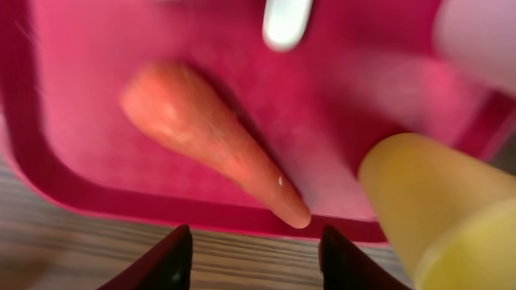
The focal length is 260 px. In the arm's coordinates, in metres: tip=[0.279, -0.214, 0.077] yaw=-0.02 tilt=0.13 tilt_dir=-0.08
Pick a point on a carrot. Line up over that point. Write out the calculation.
Carrot: at (174, 108)
Spot straight below the gripper: (243, 161)
Offset right in the image ≈ -0.032 m
Offset up in the image ≈ 0.034 m
Image right, in the arm's axes = (cos(yaw), sin(yaw)) = (cos(-0.02), sin(-0.02)) = (1.000, -0.020)
Image up, in the arm's axes = (-sin(yaw), cos(yaw)) = (0.020, 1.000)
Move = offset right × image right + offset up × image up = -0.032 × (1.000, -0.020) + 0.034 × (0.020, 1.000) = (-0.031, 0.035) m
Target = tip + move = (0.279, -0.214) + (-0.031, 0.035) = (0.248, -0.179) m
Distance to move = √((-0.031)² + 0.035²) = 0.047 m
Lined up to begin with (within 0.02 m)? 0.047 ≥ 0.02, so no
